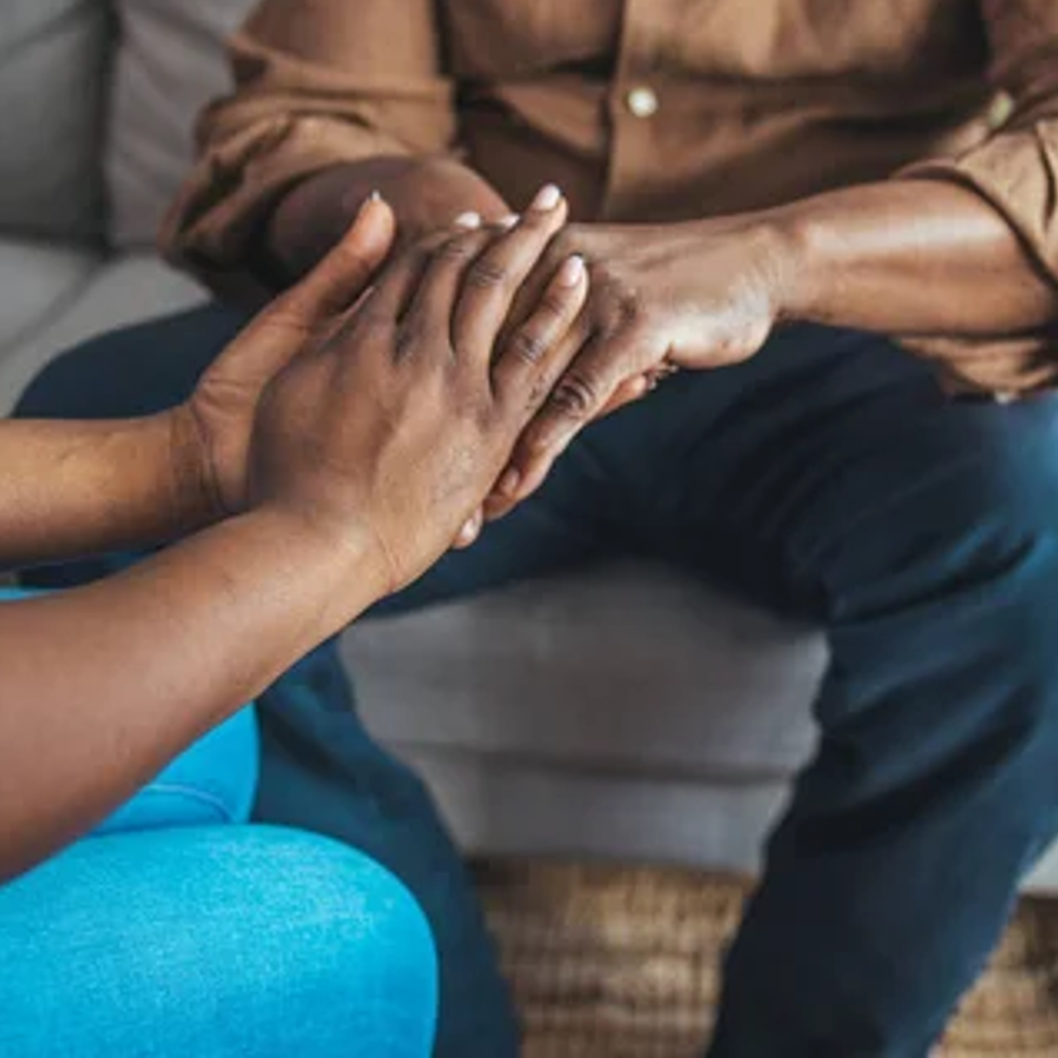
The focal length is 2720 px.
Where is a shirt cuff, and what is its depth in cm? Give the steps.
Position in the image: (257, 194)
Edge pixels: (174, 264), (351, 121)
Size in pixels = √((351 - 174)² + (264 - 121)²) = 228 px
True size ≈ 13.7 cm
Distance from the camera = focal length · true size / size in pixels = 2720 · 13.7 / 228 = 163.4 cm
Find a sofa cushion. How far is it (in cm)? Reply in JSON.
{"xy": [687, 683], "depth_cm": 166.2}
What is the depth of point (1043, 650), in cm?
149.8
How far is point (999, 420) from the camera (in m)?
1.56
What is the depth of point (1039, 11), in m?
1.58
